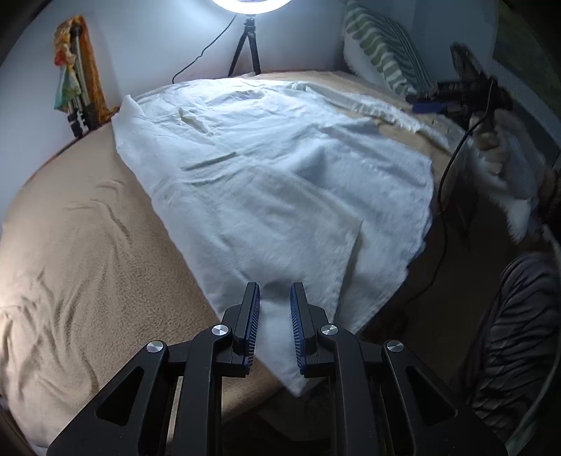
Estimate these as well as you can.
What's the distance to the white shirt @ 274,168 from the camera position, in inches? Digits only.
7.5
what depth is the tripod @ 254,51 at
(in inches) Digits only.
17.1
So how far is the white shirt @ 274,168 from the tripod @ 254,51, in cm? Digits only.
50.7
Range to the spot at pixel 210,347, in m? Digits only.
0.067
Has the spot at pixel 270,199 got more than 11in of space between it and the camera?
no
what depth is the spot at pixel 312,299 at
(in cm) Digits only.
13.1
